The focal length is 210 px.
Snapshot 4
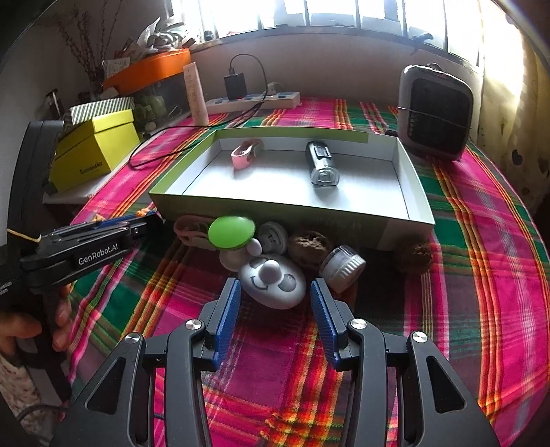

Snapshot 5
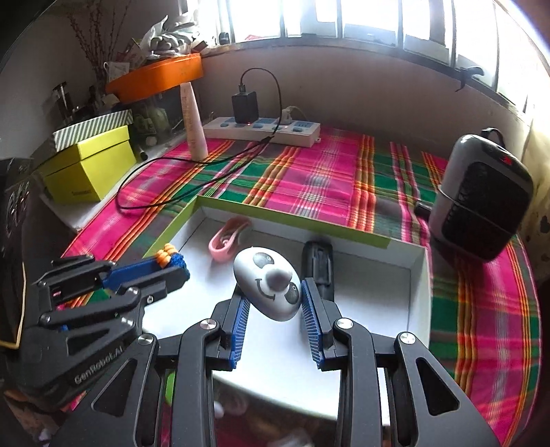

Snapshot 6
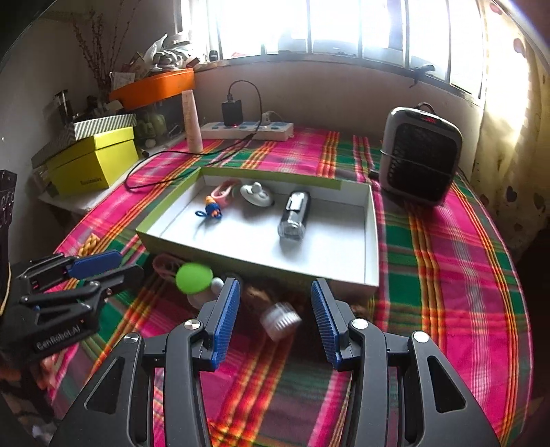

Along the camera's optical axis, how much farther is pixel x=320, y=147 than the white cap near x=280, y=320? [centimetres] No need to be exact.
Roughly 28 cm.
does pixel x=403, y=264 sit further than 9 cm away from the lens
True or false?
True.
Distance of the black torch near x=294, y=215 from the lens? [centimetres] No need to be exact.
Roughly 22 cm.
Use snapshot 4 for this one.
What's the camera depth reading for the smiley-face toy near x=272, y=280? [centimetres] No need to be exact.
Roughly 12 cm.
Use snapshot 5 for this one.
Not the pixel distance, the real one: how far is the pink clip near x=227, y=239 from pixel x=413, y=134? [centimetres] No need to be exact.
Roughly 48 cm.
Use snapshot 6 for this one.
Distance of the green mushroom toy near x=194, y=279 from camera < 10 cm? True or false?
False.
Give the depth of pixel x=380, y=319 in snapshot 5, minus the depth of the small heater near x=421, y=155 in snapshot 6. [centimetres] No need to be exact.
-7 cm.
